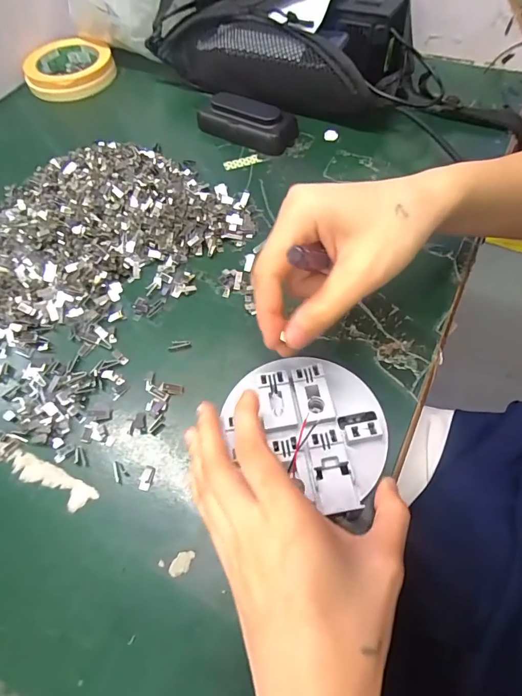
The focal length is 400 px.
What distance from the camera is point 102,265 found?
0.330 m

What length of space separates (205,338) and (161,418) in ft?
0.226

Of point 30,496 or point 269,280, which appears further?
point 30,496

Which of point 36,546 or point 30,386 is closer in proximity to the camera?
point 36,546

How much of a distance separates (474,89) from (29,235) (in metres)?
0.477

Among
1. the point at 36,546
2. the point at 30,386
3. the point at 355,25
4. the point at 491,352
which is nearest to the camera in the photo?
the point at 36,546

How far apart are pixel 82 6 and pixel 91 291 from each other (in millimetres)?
398

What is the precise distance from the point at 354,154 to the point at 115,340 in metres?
0.291

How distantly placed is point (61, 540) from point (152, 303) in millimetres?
175

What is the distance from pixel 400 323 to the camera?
0.299m

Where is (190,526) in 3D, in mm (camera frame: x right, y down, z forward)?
(-42, 106, 238)

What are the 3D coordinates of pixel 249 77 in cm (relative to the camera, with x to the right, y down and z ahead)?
(-1.2, -28.8, 42.6)

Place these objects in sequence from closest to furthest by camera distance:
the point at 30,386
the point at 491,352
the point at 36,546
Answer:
1. the point at 36,546
2. the point at 30,386
3. the point at 491,352

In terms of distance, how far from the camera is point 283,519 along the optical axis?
18.0cm

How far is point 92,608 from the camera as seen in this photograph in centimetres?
22.1

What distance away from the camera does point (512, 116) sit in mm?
405

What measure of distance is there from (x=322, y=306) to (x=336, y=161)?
24.7 cm

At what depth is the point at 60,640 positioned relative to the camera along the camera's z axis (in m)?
0.213

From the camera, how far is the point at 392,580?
0.594 ft

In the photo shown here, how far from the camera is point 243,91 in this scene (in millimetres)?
443

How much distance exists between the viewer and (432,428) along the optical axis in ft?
1.263

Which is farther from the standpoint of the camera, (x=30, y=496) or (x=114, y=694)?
(x=30, y=496)

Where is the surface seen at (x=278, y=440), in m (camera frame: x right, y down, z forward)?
(0.011, 0.055, 0.239)
